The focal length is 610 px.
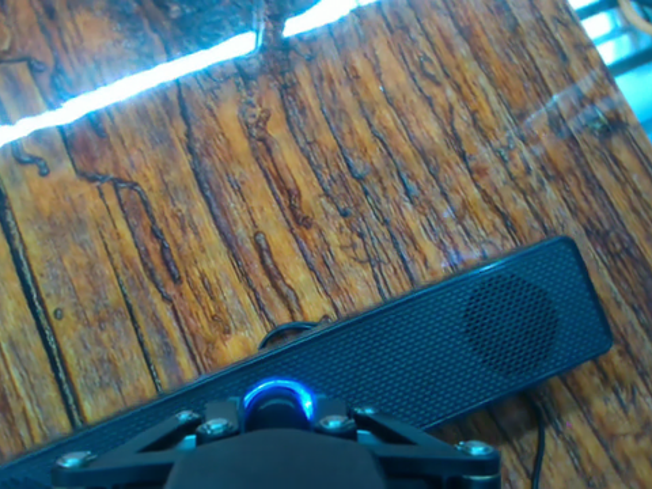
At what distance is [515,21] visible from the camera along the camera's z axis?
37.5cm

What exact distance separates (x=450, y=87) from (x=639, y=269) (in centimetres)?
14.9

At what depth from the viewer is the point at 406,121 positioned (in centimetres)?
35.6

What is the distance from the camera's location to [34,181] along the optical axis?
1.061 ft

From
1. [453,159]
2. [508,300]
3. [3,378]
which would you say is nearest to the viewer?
[508,300]

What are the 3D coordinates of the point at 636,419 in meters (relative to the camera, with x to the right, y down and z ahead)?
(0.169, 0.095, 0.349)

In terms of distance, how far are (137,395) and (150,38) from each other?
0.648ft

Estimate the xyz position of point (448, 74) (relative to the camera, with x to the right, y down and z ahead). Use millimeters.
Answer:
(72, -100, 364)

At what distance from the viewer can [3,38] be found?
33.2cm

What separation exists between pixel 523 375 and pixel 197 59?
238 millimetres

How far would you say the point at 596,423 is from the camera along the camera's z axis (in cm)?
34.6

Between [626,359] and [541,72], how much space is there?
17.1cm

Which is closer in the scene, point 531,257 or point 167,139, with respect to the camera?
point 531,257

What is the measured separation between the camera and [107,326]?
0.317 m

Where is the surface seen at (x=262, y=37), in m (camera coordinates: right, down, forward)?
(-0.037, -0.120, 0.352)

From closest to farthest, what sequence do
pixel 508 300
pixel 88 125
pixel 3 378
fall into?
pixel 508 300 < pixel 3 378 < pixel 88 125

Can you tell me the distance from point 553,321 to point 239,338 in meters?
0.155

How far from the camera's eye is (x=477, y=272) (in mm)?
281

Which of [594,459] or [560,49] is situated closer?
[594,459]

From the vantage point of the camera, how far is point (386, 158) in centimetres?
35.2

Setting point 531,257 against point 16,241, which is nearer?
point 531,257

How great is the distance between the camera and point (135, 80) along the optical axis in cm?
33.9

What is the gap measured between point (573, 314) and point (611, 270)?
0.292ft
